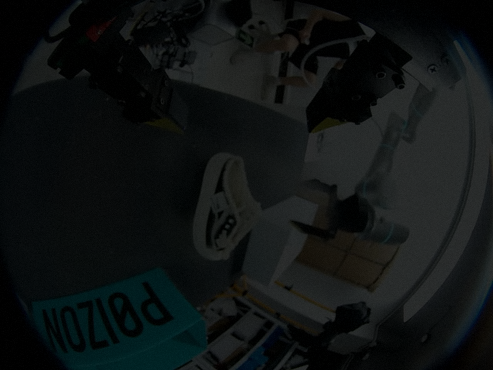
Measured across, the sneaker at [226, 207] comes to 14 cm.
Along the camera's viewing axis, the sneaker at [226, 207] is 31 cm out.
